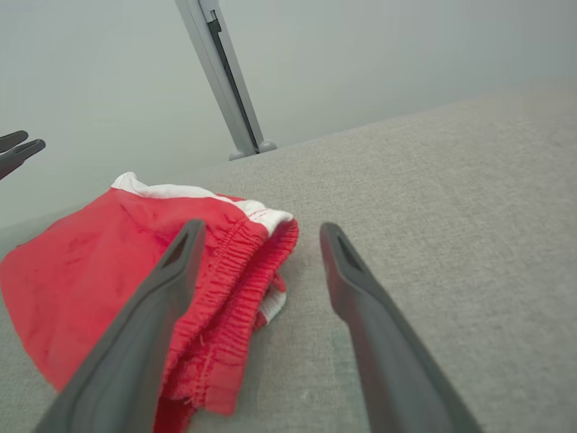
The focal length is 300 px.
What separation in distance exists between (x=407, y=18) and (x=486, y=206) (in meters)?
0.445

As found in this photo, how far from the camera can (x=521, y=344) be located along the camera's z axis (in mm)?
124

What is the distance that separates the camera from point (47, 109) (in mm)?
555

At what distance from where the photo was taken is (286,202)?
0.234 meters

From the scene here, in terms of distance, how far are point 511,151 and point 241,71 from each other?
1.488ft

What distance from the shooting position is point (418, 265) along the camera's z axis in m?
0.163

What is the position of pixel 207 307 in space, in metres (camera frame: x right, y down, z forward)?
(-0.035, 0.039, 0.124)

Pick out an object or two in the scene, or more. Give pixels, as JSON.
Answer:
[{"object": "garment", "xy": [92, 265]}]

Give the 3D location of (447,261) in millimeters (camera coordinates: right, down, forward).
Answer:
(83, 24, 160)

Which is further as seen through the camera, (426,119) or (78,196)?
(78,196)

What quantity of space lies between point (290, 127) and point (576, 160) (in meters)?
0.470

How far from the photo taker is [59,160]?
0.631 meters

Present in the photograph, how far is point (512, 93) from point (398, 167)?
16.5 centimetres

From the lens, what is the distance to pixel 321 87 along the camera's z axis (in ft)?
1.817

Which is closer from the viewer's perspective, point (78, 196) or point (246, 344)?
point (246, 344)

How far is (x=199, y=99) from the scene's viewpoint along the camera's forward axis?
0.554 m

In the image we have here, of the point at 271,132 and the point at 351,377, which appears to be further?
the point at 271,132

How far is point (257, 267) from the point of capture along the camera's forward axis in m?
0.147
